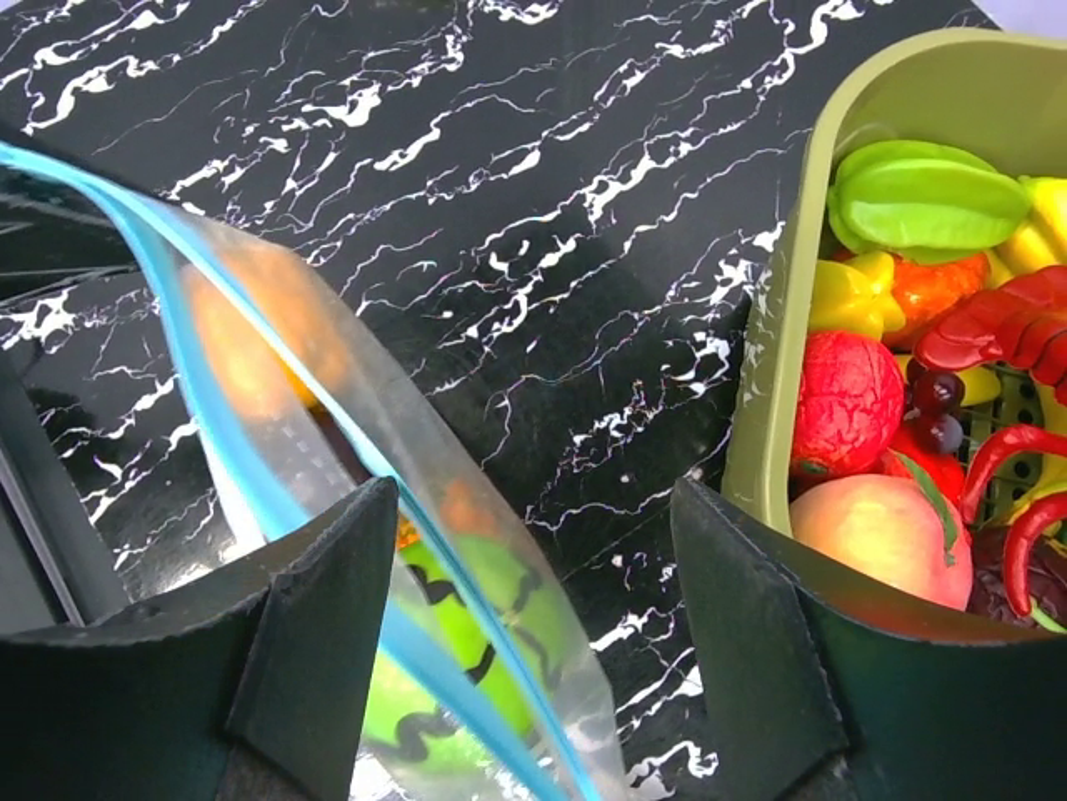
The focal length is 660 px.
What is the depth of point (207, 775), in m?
0.068
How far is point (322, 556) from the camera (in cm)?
9.9
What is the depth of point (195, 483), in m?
0.407
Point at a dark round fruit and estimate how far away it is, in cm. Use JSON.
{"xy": [939, 391], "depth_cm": 29.3}
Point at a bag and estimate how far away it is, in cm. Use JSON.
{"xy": [312, 366], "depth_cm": 16.9}
